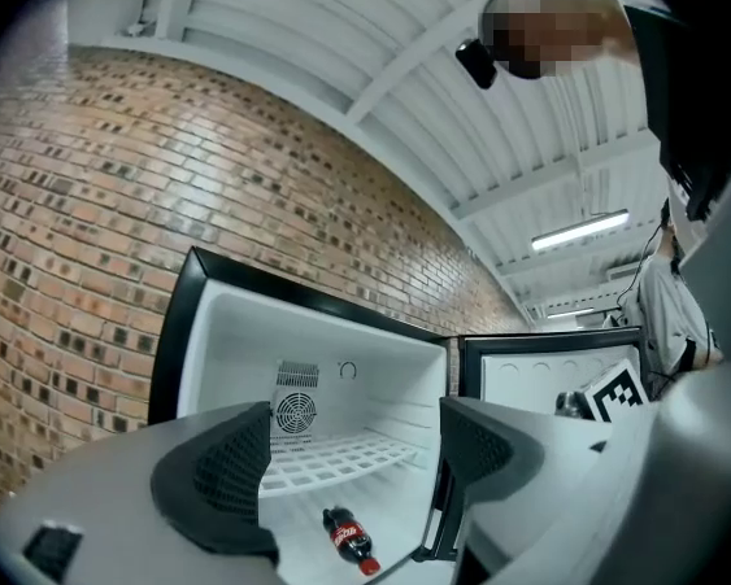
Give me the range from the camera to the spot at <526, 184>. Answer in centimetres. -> Approximately 163.1 centimetres.
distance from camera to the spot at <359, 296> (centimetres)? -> Approximately 87.3 centimetres.
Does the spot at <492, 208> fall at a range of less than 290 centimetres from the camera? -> Yes.
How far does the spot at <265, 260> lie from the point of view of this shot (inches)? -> Approximately 24.9 inches.
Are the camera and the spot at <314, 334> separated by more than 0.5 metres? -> No.
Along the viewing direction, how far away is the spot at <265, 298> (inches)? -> Approximately 6.2 inches.
